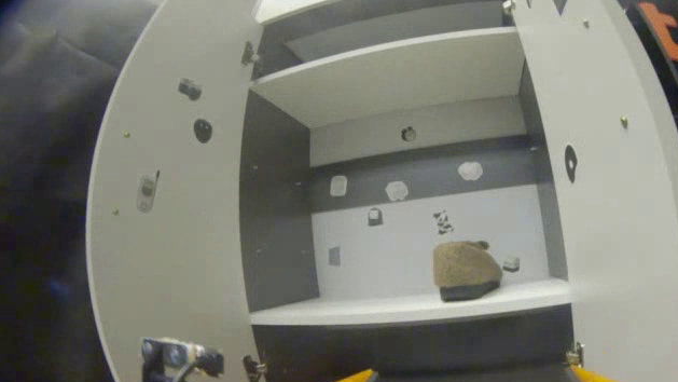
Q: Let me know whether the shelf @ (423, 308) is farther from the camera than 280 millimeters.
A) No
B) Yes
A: B) Yes
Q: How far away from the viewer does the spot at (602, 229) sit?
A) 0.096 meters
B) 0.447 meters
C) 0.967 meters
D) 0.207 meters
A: D) 0.207 meters
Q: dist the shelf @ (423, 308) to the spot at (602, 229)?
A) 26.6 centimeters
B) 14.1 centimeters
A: A) 26.6 centimeters
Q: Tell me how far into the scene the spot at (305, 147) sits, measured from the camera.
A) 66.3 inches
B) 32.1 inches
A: B) 32.1 inches
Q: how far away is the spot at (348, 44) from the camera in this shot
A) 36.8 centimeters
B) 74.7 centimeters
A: B) 74.7 centimeters
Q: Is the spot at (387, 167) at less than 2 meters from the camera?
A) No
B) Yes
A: B) Yes
